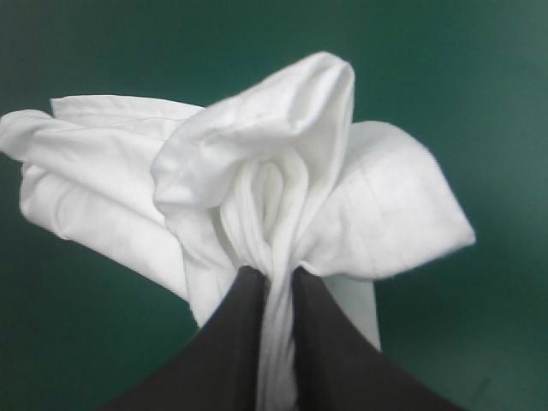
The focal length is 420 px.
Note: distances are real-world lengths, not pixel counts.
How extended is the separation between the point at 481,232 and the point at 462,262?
1.9cm

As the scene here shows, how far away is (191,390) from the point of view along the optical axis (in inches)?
2.51

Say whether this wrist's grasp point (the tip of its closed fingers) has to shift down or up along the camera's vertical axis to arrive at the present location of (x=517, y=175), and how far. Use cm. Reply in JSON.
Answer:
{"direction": "up", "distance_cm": 3.7}

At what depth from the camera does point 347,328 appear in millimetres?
86

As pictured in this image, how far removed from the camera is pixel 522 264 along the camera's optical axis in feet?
0.70

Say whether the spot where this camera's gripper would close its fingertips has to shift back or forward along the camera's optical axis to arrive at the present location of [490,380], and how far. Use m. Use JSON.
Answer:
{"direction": "forward", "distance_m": 0.092}

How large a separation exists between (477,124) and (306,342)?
0.20m

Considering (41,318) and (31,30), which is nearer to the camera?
(41,318)

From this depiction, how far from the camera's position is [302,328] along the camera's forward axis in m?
0.09

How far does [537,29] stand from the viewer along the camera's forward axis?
0.736 feet

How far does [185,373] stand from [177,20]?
377 mm

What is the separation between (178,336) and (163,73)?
0.754 ft

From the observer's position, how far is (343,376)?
0.225 feet

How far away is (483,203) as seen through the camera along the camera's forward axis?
227 millimetres

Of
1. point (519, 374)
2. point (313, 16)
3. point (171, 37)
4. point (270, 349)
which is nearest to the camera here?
point (270, 349)

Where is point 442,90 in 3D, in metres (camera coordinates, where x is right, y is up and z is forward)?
(0.098, 0.055, 0.247)

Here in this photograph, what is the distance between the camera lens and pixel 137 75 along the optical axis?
0.41m

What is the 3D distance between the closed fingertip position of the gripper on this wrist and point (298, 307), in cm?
2.5

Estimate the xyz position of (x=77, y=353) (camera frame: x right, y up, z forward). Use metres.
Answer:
(-0.181, -0.156, 0.396)

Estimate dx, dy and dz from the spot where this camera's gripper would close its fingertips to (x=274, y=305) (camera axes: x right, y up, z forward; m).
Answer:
(-0.001, 0.001, -0.013)

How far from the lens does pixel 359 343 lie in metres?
0.08

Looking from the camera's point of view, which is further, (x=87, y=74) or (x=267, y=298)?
(x=87, y=74)

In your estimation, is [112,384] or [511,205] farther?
[112,384]

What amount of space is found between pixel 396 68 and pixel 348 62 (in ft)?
0.11

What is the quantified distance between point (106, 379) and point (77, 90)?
29.4 centimetres

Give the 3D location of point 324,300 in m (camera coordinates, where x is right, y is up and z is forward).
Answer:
(0.012, -0.026, 0.097)

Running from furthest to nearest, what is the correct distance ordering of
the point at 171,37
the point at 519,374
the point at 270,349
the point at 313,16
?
the point at 171,37 > the point at 313,16 > the point at 519,374 > the point at 270,349
